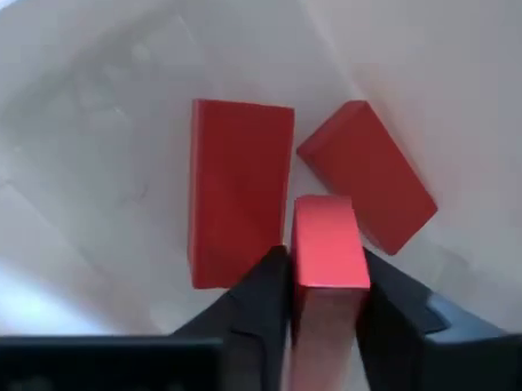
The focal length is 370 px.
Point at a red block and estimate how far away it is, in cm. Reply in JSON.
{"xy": [324, 234], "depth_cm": 9.4}
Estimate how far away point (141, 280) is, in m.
0.148
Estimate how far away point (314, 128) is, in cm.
15.4
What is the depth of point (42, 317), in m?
0.138
